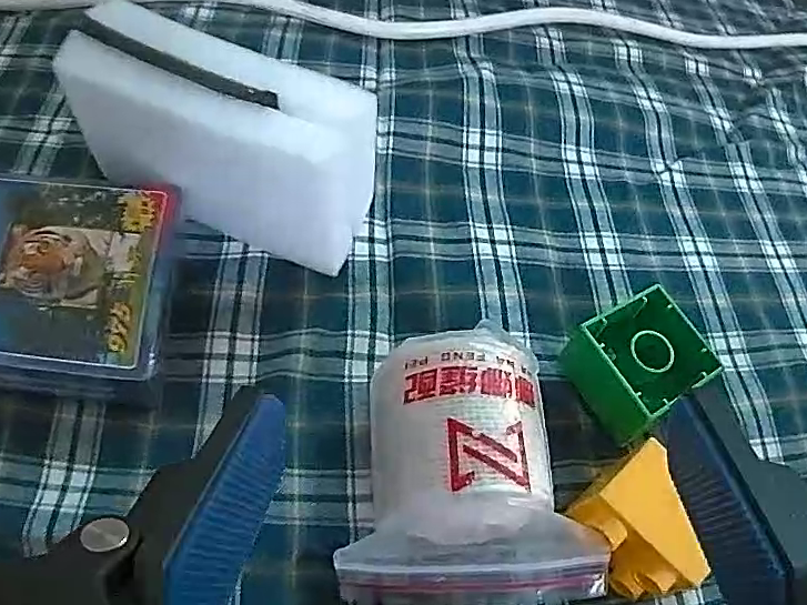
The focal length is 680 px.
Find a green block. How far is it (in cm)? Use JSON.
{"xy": [638, 360], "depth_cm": 17.0}
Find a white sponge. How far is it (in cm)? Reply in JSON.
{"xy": [222, 143], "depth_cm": 15.1}
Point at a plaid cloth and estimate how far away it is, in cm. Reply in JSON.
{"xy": [594, 165], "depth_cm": 24.5}
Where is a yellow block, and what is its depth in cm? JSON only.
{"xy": [644, 526], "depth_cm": 12.9}
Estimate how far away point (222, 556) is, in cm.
8.1
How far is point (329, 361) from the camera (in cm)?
17.1
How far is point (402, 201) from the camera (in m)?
0.21
